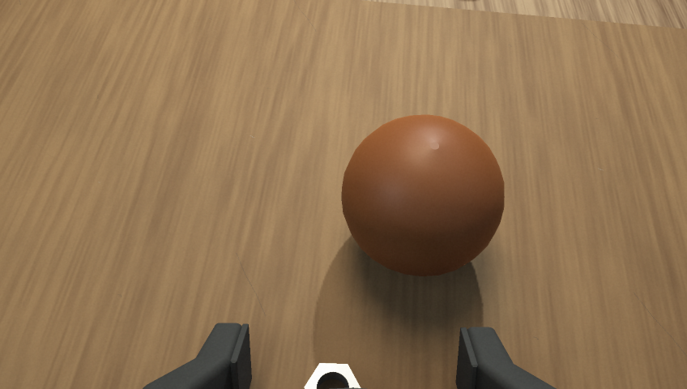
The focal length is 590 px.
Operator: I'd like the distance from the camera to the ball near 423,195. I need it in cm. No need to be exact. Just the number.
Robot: 18
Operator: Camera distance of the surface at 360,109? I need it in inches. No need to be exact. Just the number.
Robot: 10
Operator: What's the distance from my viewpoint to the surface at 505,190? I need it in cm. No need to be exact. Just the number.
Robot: 24
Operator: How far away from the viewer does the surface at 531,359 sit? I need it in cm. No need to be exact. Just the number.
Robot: 20
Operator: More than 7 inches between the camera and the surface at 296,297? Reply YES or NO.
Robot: YES
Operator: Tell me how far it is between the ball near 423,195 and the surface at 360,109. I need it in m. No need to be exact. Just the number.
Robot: 0.10
